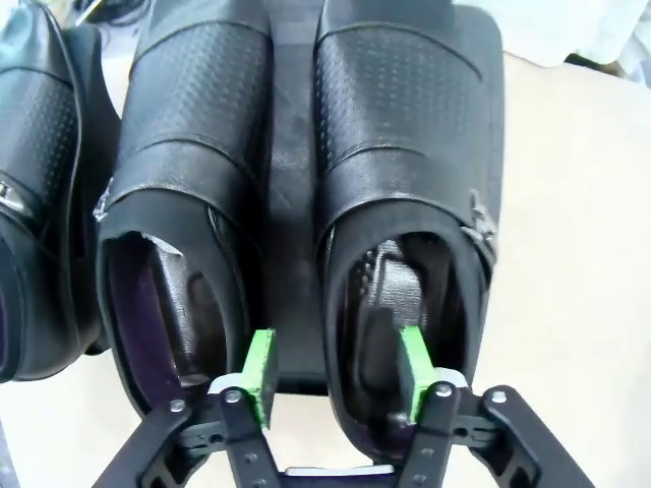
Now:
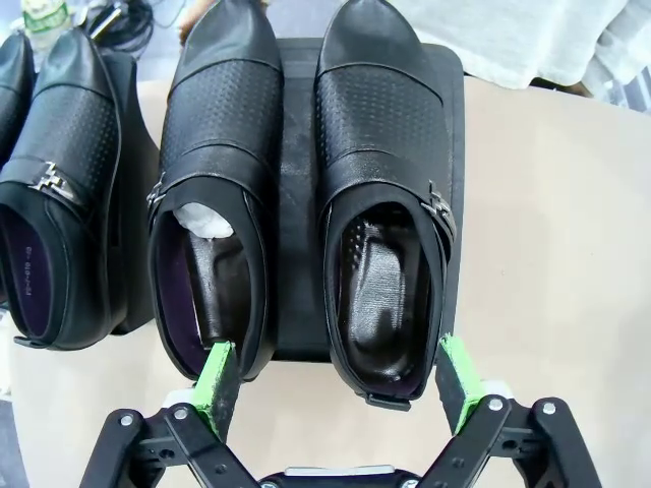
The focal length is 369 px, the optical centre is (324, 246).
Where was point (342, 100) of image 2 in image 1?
[351, 72]
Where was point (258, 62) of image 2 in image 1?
[239, 24]
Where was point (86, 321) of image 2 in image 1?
[51, 347]
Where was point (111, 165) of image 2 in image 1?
[69, 161]
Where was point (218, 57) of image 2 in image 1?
[188, 20]
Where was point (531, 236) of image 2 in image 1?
[566, 236]
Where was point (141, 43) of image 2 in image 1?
[140, 15]
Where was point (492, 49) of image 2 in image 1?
[525, 18]
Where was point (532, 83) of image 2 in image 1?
[567, 60]
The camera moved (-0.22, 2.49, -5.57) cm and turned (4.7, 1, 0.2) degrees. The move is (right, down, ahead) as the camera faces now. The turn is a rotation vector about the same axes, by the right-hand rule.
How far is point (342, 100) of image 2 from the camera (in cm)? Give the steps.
Same point in image 1: (351, 72)
Lens distortion: too large to triangulate
Depth ≈ 19.3 cm
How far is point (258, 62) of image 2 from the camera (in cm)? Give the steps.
Same point in image 1: (239, 24)
Lens distortion: too large to triangulate
Depth ≈ 21.9 cm
